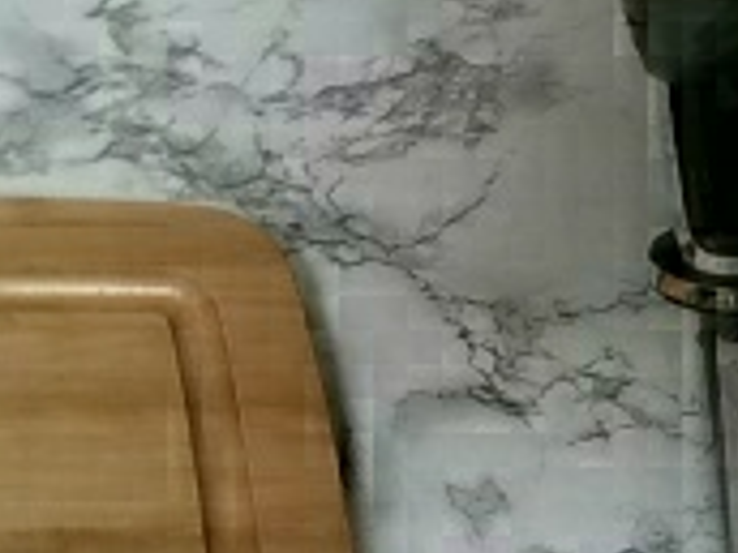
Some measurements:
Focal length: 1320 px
Query: At what distance from the camera does point 122,32 appear? Answer in m.
Result: It's roughly 0.31 m from the lens.
Query: Give me the depth of point 152,516. Answer in m.
Result: 0.25 m from the camera.
Query: What's the range from the camera to point 444,242? Answer in m.
Result: It's 0.29 m away.
Query: From where this photo was taken, how far away is point 632,353? Answer in m.
Result: Approximately 0.28 m.
Query: How far into the scene is point 589,537, counting from the camera? Answer in m.
Result: That's 0.27 m.
Query: Looking at this photo, what's the depth of point 186,225? Answer in m.
Result: Roughly 0.27 m.
